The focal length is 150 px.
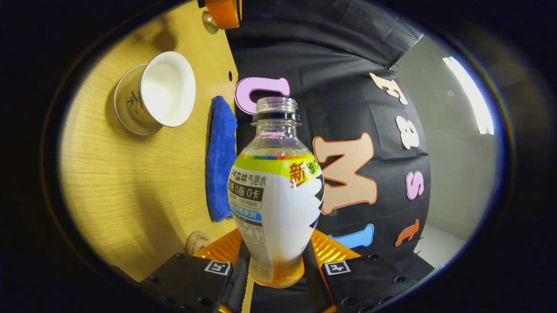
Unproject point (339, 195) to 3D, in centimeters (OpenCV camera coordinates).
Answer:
(26.9, 19.4, 58.5)

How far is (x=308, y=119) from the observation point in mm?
688

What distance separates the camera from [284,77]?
2.379 ft

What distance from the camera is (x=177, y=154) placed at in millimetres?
214

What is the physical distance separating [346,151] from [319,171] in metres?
0.597

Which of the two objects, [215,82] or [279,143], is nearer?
[279,143]

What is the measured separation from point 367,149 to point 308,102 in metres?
0.400

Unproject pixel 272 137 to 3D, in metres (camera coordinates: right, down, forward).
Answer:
(-0.003, -0.012, 0.083)

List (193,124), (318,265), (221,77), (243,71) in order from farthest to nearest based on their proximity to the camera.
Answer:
(243,71)
(221,77)
(193,124)
(318,265)

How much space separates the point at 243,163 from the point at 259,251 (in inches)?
2.60

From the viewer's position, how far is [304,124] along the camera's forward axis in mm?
681

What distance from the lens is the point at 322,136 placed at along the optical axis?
25.90 inches

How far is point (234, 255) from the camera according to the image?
0.244 feet

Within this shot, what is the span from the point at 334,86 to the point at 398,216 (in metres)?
0.938

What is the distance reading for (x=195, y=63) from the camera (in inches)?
9.48

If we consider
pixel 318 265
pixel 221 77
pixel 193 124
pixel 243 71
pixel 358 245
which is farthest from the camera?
pixel 243 71

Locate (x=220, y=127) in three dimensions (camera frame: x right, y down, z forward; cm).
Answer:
(-15.4, -8.9, 36.1)

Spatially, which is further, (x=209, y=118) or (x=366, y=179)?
(x=366, y=179)

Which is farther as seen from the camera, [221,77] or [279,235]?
[221,77]

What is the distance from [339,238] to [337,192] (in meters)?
0.265

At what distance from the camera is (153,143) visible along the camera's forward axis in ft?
0.499

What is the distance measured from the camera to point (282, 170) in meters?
0.067

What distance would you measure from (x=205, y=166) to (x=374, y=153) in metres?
0.732
